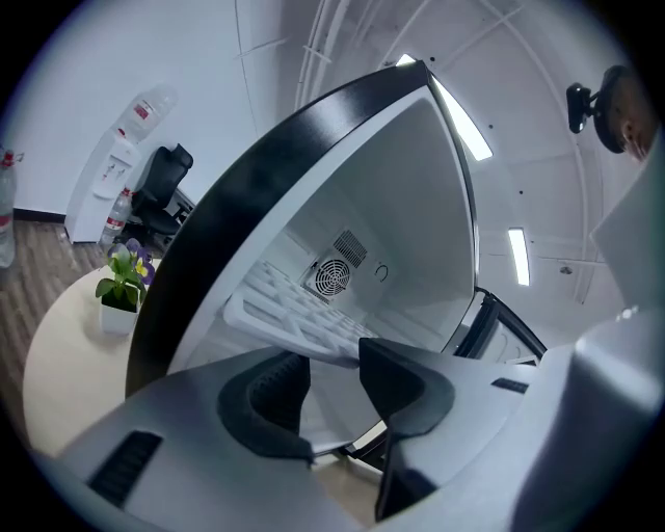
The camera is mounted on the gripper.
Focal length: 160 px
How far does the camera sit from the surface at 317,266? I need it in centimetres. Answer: 30 cm
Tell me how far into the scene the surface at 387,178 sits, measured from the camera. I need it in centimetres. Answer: 18 cm
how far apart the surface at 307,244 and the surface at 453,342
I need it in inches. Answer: 14 in
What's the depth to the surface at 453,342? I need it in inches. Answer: 10 in
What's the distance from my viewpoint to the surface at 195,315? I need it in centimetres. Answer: 5 cm
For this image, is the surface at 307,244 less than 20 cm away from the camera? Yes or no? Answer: No
